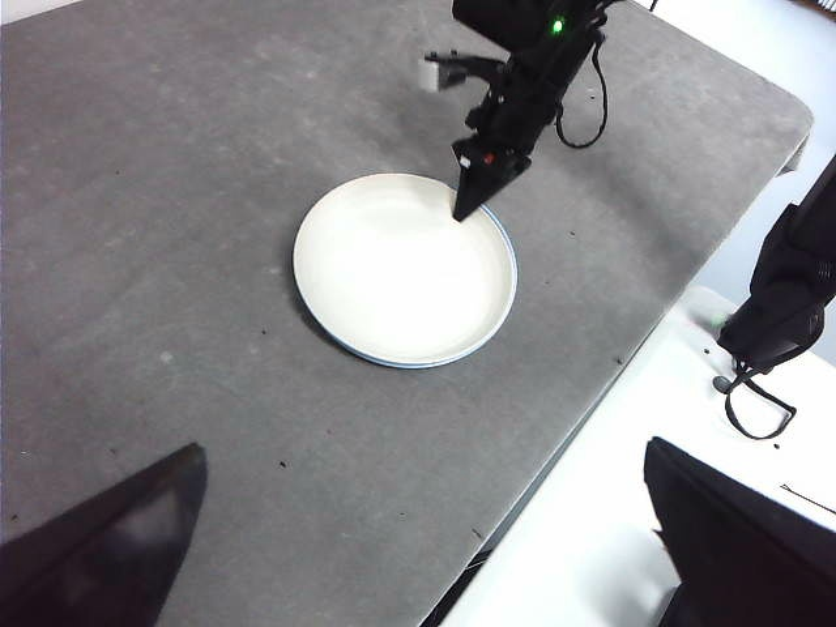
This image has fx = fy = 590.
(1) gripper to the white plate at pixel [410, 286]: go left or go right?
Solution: left
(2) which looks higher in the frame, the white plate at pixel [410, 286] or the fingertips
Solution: the white plate at pixel [410, 286]
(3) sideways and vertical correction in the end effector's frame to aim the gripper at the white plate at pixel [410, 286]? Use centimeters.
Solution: left 2 centimeters and down 10 centimeters
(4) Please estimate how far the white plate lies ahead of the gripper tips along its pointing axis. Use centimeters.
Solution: 44 centimeters
